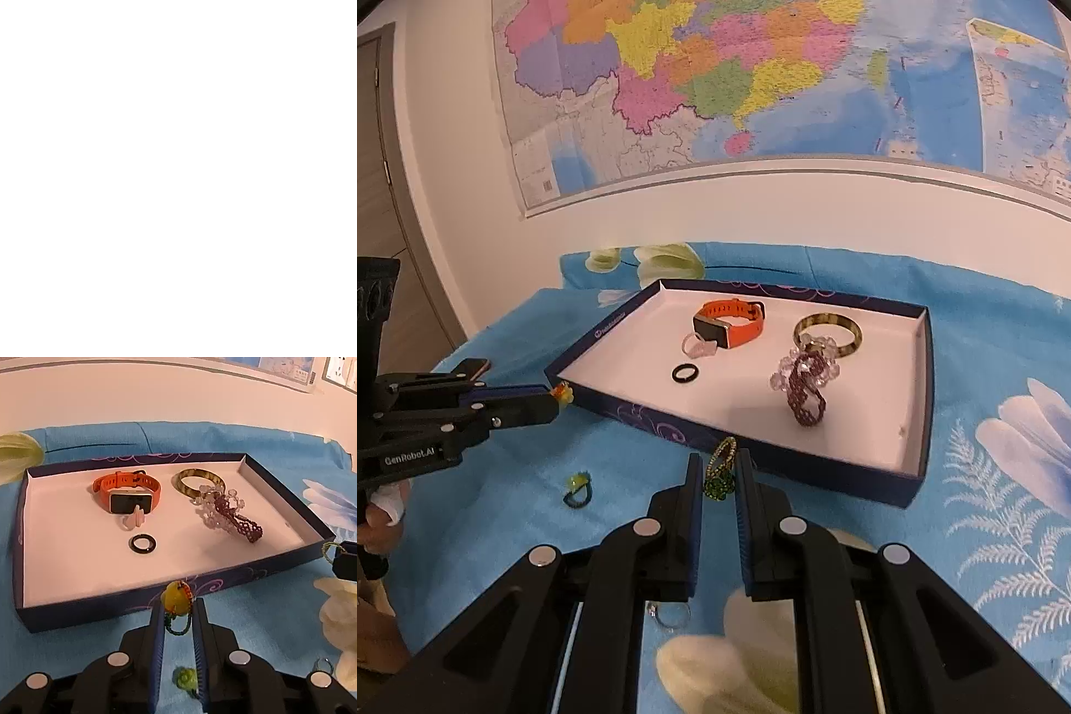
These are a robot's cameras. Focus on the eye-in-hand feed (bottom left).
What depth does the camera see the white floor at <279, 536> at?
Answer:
28.4 centimeters.
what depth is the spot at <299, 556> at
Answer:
23.7 centimeters.
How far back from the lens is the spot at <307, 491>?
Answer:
38.2 centimeters.
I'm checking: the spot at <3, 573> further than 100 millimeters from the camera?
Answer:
Yes.
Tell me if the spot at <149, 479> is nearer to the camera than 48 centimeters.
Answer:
Yes.
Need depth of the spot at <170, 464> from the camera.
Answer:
33.3 centimeters.
